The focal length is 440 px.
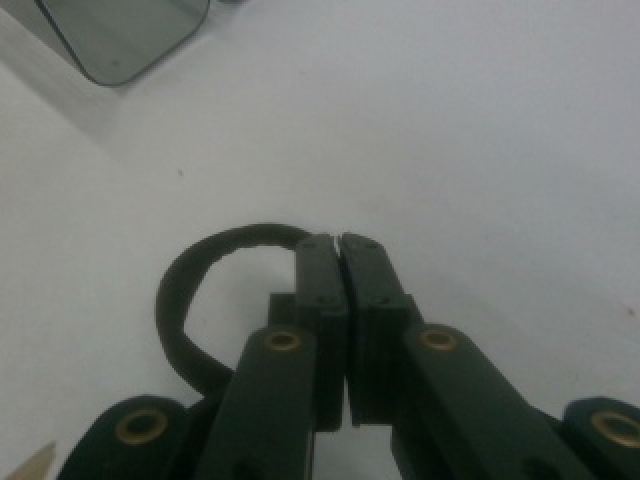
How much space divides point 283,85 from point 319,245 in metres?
0.092

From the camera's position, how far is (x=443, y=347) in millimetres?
69

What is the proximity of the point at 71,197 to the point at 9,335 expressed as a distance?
4.9 centimetres

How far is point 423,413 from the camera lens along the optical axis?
0.064 m

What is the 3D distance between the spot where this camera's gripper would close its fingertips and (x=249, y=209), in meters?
0.047

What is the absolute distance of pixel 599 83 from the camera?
0.564ft

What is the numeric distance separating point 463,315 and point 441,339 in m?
0.068

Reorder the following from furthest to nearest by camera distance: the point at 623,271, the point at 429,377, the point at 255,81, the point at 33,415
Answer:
the point at 255,81 > the point at 623,271 > the point at 33,415 > the point at 429,377

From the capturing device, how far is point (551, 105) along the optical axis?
16.7cm

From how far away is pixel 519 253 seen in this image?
14.3 centimetres

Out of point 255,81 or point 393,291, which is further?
point 255,81

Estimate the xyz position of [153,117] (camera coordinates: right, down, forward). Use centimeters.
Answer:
(-6.3, -4.6, 16.1)

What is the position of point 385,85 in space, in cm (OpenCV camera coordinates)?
(2.5, -6.0, 16.9)

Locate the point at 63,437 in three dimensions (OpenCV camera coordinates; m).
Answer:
(-0.072, 0.055, 0.117)

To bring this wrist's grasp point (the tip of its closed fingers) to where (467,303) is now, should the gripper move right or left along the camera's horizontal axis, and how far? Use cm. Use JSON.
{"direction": "right", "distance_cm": 4.2}

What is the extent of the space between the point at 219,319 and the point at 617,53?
0.185 meters

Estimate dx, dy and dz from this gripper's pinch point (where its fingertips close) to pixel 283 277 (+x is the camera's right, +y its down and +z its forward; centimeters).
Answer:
(-1.5, 0.5, 2.5)

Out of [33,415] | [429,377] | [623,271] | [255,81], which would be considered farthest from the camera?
[255,81]

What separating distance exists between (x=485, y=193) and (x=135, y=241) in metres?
0.119

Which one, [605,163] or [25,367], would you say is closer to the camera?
[25,367]

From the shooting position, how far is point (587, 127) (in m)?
0.163

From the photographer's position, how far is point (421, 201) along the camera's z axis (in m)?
0.150

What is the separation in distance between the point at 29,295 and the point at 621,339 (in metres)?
0.182

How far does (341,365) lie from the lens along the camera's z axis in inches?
3.03

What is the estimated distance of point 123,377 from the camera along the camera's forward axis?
0.407ft

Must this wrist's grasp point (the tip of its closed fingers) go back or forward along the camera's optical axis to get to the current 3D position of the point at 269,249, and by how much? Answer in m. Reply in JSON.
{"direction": "forward", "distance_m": 0.027}

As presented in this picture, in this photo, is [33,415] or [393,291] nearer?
[393,291]
